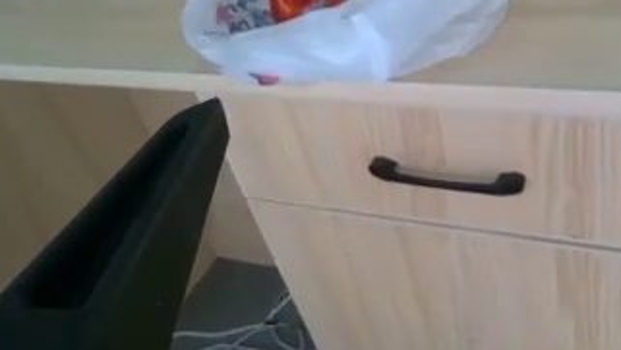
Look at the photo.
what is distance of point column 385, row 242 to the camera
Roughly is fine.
about 590 mm

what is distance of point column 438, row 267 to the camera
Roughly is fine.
about 580 mm

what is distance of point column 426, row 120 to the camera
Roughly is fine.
about 469 mm

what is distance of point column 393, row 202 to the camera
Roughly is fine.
about 548 mm

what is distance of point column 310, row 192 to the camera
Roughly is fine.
about 592 mm

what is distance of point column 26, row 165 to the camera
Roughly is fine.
about 1290 mm

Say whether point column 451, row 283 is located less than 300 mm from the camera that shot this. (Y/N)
N

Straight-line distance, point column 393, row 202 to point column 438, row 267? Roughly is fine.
about 84 mm

